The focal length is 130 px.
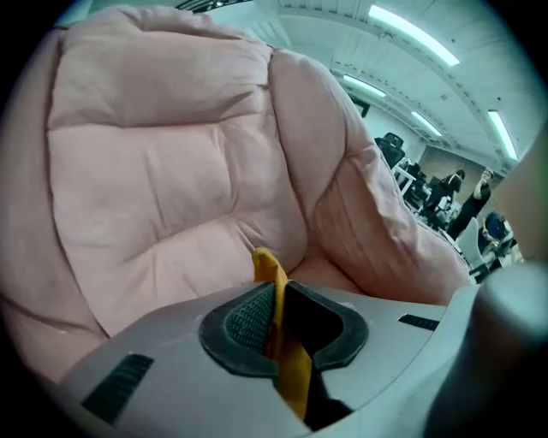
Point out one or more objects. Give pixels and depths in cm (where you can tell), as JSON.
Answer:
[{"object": "pink padded sofa", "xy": [163, 172], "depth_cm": 11.9}, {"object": "yellow cushion", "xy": [271, 273]}]

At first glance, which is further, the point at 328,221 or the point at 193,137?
the point at 328,221

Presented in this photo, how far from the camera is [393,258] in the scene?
0.165 meters

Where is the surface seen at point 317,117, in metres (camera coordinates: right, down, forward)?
(0.070, -0.181, 0.192)

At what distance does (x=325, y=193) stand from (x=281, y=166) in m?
0.095

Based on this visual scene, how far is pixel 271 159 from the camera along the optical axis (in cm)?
20.7

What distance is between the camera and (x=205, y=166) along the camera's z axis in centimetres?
15.4

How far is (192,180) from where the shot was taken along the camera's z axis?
144 mm

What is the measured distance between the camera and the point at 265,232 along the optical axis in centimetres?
21.0

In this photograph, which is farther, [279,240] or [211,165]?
[279,240]

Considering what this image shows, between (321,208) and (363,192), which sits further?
(321,208)

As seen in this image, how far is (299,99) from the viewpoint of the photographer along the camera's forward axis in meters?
0.185

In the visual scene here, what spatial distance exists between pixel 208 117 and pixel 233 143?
0.057 m

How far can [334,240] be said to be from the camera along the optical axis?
8.91 inches

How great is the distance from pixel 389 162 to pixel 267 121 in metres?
2.421

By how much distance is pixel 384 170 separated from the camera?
0.619ft

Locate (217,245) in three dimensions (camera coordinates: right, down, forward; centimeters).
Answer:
(-8.5, 3.9, 17.3)

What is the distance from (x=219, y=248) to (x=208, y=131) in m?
0.174
